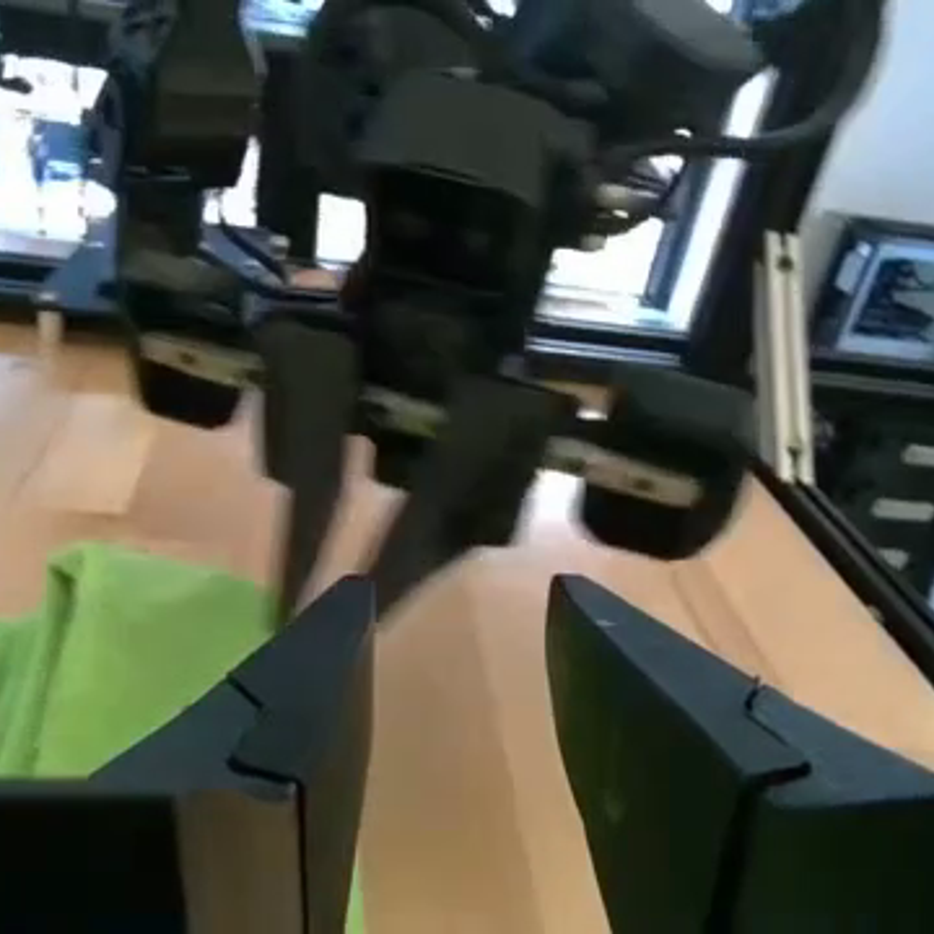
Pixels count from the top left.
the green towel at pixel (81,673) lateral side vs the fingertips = left
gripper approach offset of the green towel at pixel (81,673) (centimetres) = 10.4
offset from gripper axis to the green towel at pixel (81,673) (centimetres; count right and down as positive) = (-9.6, 7.7)
